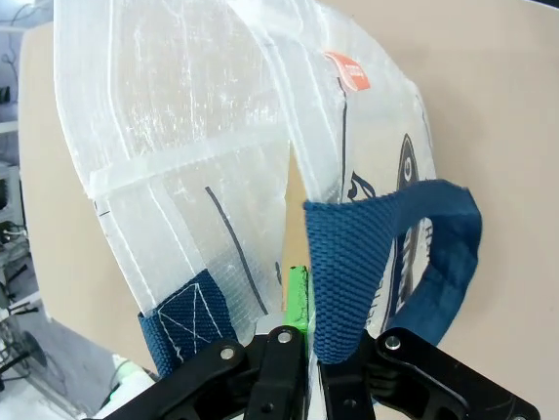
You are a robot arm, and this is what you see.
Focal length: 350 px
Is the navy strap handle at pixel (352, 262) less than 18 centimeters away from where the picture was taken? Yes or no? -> Yes
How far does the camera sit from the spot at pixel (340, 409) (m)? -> 0.075 meters
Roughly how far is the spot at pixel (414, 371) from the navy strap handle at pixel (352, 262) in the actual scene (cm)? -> 3.6 centimeters
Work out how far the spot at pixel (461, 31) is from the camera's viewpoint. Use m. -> 0.292 meters
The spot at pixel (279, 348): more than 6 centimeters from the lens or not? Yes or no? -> Yes
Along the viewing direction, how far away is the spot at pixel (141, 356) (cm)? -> 51.5 centimeters
